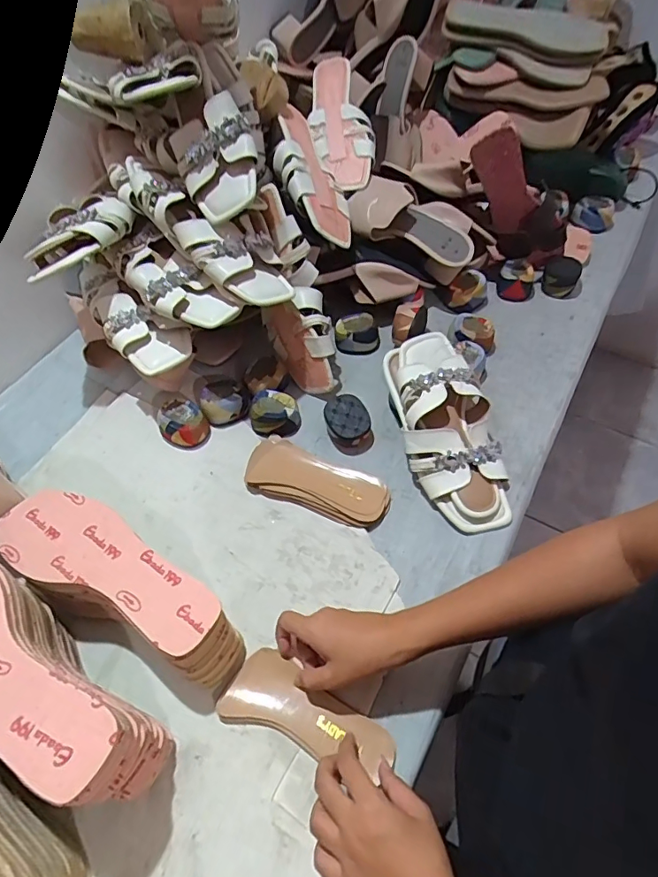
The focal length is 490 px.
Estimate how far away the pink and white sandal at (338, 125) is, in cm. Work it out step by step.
Edge pixels: (318, 63), (360, 190)
Physical size ≈ 19.3 cm
Size in the image = √((360 − 318)² + (190 − 63)²) = 134 px
Distance = focal length × physical size / size in the image = 490 × 19.3 / 134 = 70.6 cm
